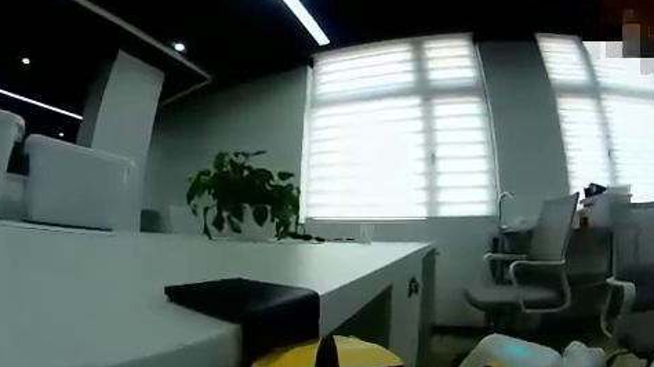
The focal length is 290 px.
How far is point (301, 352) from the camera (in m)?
0.093
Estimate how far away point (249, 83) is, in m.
3.330
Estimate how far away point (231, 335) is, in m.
0.079
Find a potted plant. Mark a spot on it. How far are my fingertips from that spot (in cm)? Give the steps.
Where the fingertips would meet: at (321, 308), depth ~ 12.4 cm
Potted plant: at (236, 191), depth ~ 96.2 cm
Ahead = object depth - fingertip depth = 96.2 - 12.4 = 83.8 cm
Right of the fingertips ~ -30.5 cm
Down from the fingertips ~ -6.7 cm
Total distance = sqrt(ahead**2 + right**2 + down**2) = sqrt(83.8**2 + (-30.5)**2 + (-6.7)**2) = 89.4 cm
